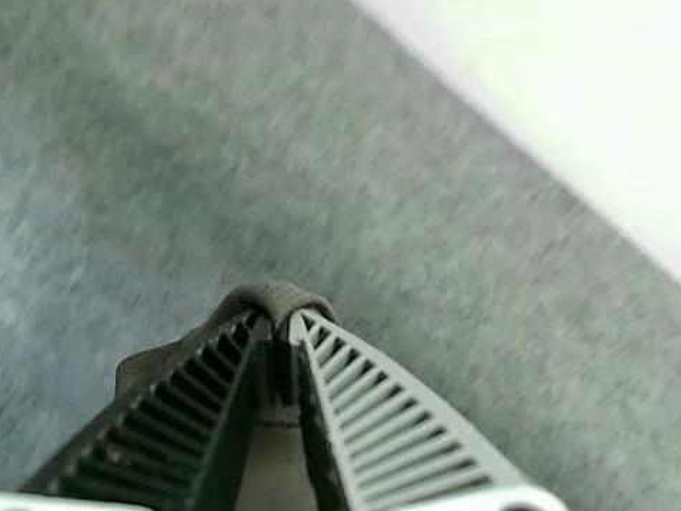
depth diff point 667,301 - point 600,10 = 7 cm
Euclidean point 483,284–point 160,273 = 16 cm
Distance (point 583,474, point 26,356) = 26 cm
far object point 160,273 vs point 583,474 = point 583,474
